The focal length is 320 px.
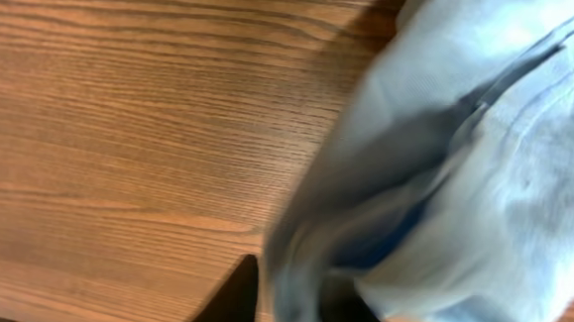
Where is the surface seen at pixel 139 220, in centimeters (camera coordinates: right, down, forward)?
(-12.4, 5.0, 27.3)

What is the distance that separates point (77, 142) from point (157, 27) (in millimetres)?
117

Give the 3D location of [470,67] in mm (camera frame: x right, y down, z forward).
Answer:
(86, -44, 148)

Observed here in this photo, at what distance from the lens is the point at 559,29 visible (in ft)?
0.44

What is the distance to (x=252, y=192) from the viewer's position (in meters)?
0.23

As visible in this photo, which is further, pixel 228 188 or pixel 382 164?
pixel 228 188

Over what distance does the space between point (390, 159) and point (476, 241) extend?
0.07m

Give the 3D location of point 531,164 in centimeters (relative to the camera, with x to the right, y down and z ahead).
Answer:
(12.8, 0.2, 16.5)

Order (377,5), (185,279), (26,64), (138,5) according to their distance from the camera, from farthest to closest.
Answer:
(185,279)
(26,64)
(138,5)
(377,5)

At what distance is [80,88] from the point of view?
20.8 centimetres

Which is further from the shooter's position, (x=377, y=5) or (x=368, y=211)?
(x=368, y=211)

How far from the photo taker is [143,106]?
0.679ft

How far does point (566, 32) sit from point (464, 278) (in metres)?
0.14

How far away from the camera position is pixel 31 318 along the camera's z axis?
1.391 ft

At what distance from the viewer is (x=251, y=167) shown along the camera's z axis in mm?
219

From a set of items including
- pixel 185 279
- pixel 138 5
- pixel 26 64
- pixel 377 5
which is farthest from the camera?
pixel 185 279

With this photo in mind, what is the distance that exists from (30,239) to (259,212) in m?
0.25

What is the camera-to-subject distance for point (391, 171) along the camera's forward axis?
0.18 m

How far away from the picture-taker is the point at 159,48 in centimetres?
18.3

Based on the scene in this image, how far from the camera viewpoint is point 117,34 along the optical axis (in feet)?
0.60

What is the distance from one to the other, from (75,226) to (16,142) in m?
0.09

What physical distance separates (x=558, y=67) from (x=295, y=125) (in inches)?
5.16

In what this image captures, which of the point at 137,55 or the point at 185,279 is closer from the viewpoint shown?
the point at 137,55
